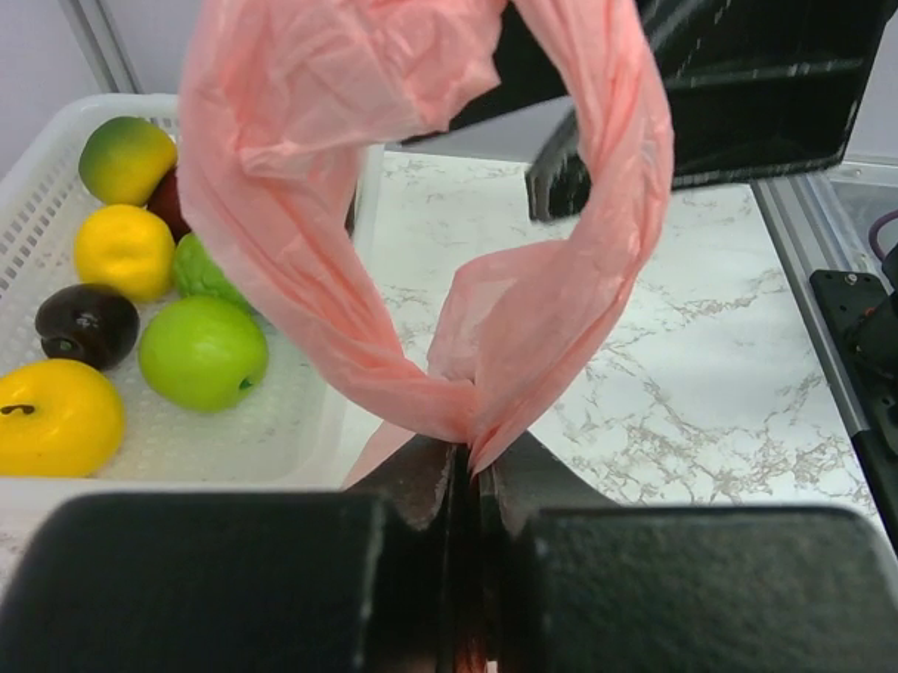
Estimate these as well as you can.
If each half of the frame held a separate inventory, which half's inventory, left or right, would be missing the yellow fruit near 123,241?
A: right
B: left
A
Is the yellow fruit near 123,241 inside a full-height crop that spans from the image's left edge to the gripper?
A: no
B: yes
B
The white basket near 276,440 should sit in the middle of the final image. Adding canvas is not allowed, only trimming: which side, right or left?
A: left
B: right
B
